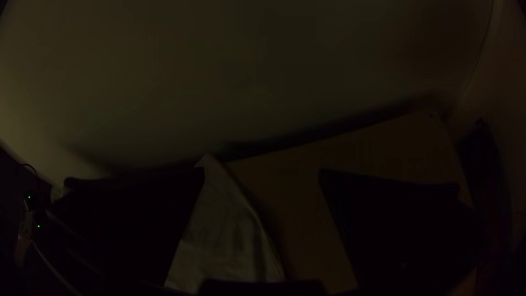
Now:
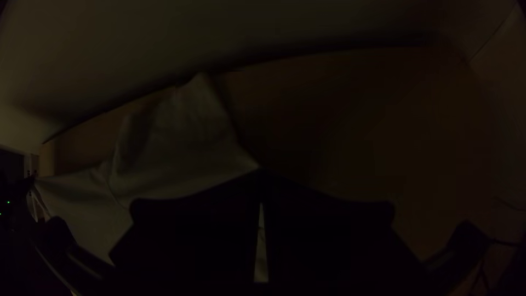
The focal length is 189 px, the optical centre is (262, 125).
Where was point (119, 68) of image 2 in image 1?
[176, 147]
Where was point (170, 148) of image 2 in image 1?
[215, 203]
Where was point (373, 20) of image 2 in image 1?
[350, 109]
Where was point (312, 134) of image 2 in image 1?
[302, 195]
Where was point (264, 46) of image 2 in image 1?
[275, 138]
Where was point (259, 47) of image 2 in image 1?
[272, 138]
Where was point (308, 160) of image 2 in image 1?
[299, 210]
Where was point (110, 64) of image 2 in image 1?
[170, 144]
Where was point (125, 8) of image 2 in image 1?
[186, 116]
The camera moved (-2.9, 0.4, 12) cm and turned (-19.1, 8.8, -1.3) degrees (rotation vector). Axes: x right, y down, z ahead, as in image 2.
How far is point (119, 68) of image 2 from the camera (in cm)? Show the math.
In image 1: (176, 147)
Lens distortion: too large to triangulate
Estimated depth ~ 18.7 cm
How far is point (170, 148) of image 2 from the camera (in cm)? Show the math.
In image 1: (215, 203)
Lens distortion: too large to triangulate
Estimated depth ~ 18.6 cm
